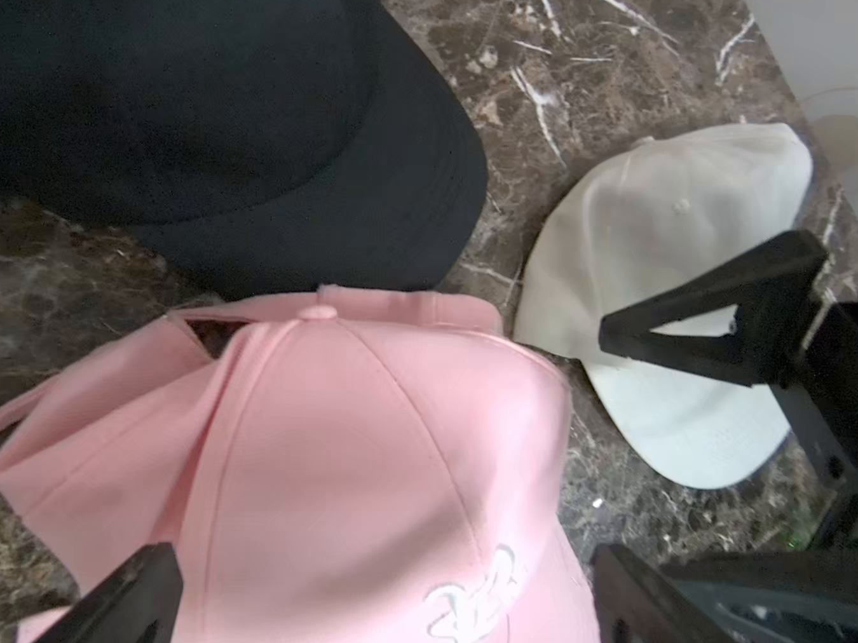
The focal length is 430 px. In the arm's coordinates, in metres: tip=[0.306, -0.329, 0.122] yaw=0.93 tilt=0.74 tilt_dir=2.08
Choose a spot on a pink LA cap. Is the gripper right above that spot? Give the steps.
Pink LA cap: pixel (338, 464)
Where the gripper would land: (356, 536)
Gap right in the picture ≈ -0.005 m
Gap up in the picture ≈ 0.019 m
Picture right, in the arm's axes = (cos(yaw), sin(yaw)) = (cos(0.93), sin(0.93)) = (0.598, 0.802)
Picture up, in the arm's axes = (-sin(yaw), cos(yaw)) = (-0.802, 0.598)
Move = gap right · picture right + gap up · picture up = -0.005 · (0.598, 0.802) + 0.019 · (-0.802, 0.598) = (-0.018, 0.007) m
New position = tip + move = (0.306, -0.329) + (-0.018, 0.007) = (0.288, -0.322) m
Distance to move = √((-0.018)² + 0.007²) = 0.019 m
Lined up (within 0.02 m)? 0.019 < 0.02, so yes
